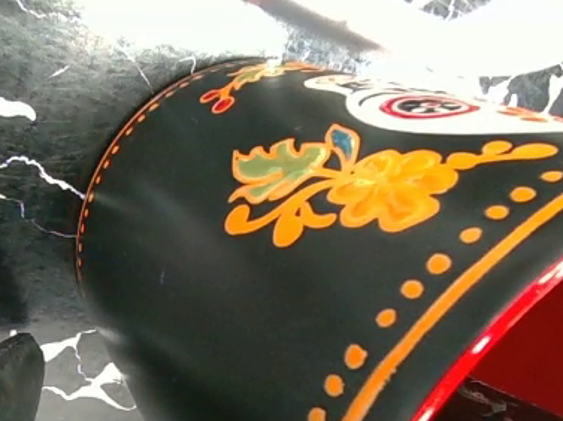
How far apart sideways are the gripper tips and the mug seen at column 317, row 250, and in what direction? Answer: right 1.5 cm
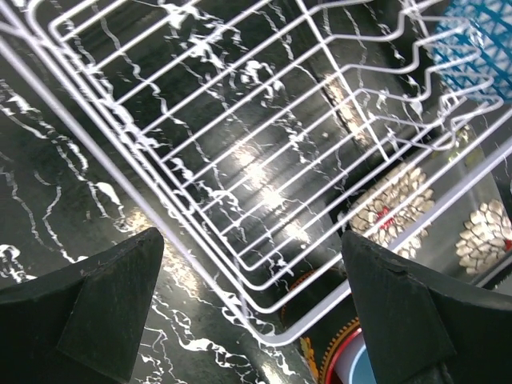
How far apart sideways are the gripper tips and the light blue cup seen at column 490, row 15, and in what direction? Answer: right 21.3 cm
